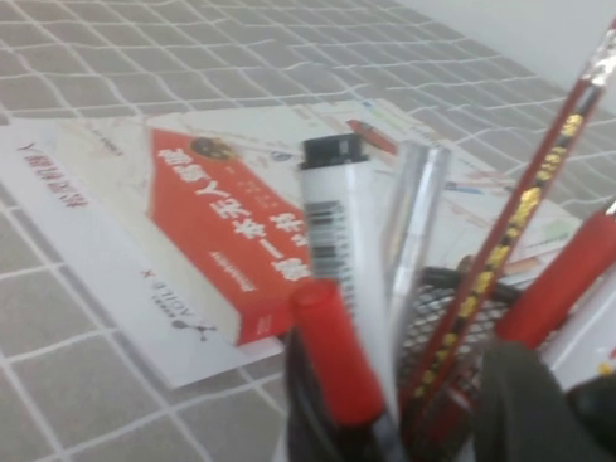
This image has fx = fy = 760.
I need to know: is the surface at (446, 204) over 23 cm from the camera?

yes

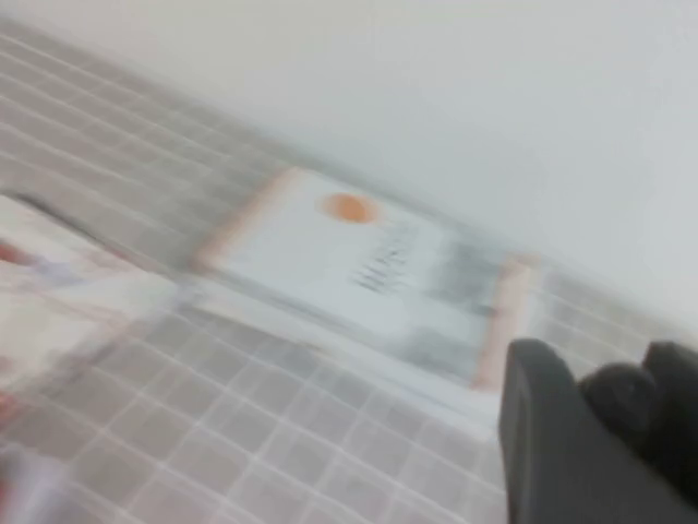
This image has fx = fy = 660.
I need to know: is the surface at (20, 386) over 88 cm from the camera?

no

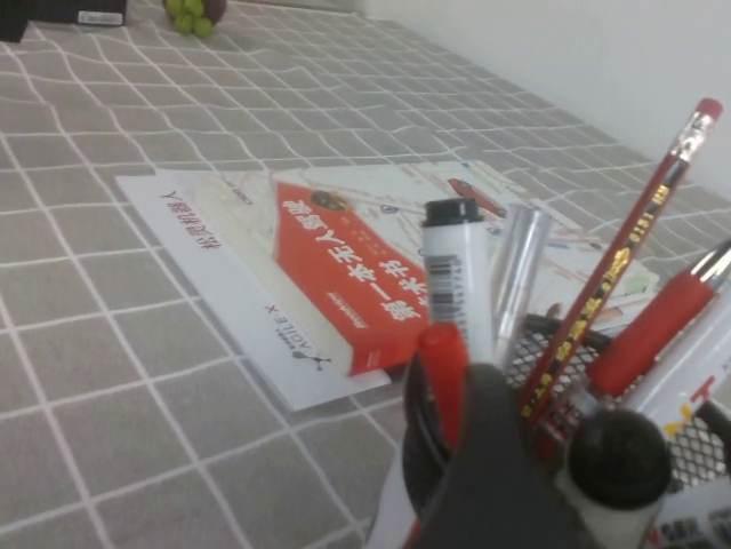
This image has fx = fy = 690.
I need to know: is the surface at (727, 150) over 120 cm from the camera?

no

